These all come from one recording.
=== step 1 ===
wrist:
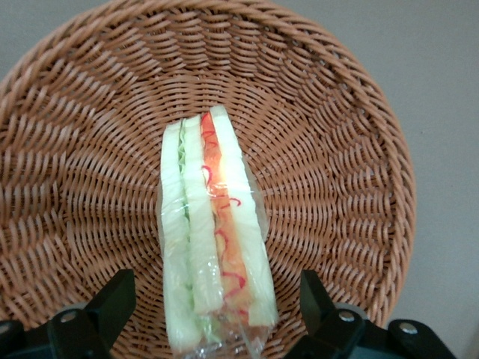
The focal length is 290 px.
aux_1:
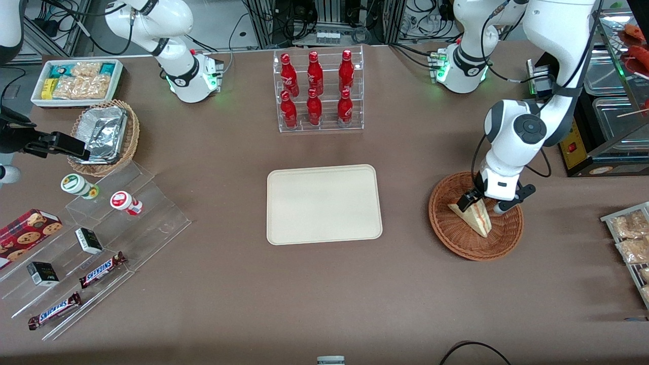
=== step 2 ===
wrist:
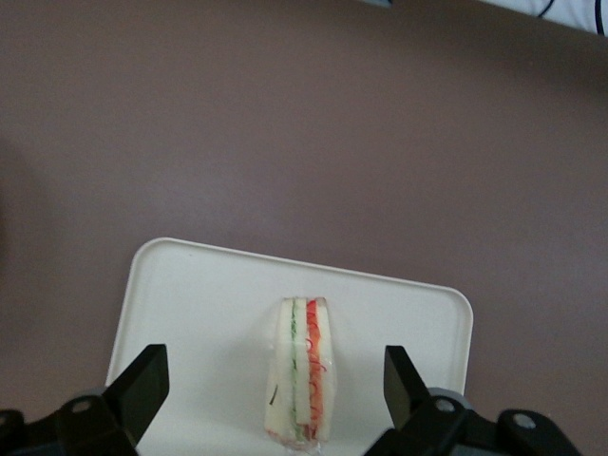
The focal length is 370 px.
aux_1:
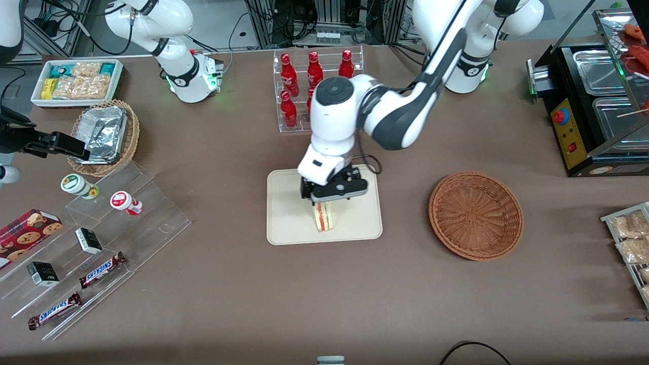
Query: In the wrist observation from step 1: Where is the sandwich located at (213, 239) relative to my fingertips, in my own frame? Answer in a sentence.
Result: Head 0.1 centimeters to the left, 3.1 centimeters up and 2.4 centimeters back.
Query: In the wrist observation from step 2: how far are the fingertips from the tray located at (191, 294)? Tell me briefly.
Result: 26.0 centimeters away.
